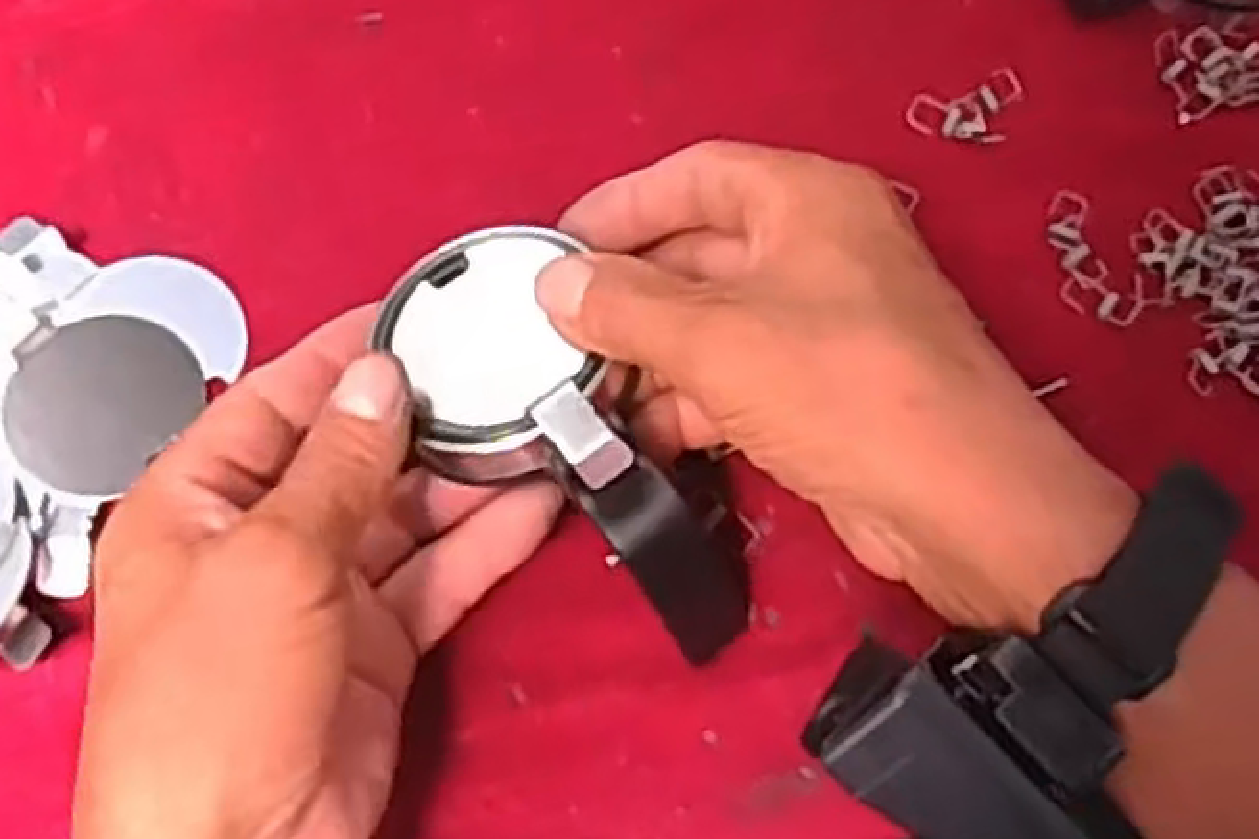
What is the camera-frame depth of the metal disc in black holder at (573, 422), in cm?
36.1
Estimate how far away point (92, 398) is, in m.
0.397
